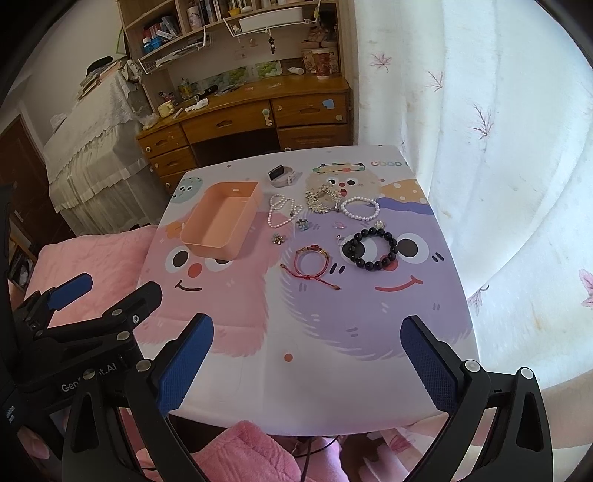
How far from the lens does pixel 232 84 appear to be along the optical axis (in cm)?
115.9

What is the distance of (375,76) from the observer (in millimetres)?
473

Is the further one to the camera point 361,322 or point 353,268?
point 353,268

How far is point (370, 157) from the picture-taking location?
1.842 ft

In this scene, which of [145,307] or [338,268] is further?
[338,268]

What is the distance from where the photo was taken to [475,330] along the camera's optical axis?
0.954 feet

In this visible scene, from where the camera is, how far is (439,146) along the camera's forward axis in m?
0.33

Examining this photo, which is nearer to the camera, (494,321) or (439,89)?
(494,321)

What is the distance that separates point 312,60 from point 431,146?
104.2 cm

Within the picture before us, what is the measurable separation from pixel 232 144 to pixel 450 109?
112.0 cm

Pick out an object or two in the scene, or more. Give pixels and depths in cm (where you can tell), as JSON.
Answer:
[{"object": "red cord bracelet", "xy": [311, 263]}, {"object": "smartwatch", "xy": [282, 174], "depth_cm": 55.2}, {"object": "tiny pink ring", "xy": [338, 224]}, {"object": "looped pearl necklace", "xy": [281, 213]}, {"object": "black bead bracelet", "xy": [372, 248]}, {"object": "white pearl bracelet", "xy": [360, 209]}]

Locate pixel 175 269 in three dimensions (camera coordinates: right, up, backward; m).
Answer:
(-0.283, -0.029, -0.434)

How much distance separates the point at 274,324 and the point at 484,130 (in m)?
0.42

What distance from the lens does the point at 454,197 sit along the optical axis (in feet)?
1.08

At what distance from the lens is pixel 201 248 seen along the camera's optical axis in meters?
0.41

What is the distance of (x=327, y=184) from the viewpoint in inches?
20.22

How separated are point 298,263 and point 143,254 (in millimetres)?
633

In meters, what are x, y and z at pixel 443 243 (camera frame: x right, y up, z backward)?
(0.266, 0.024, -0.392)
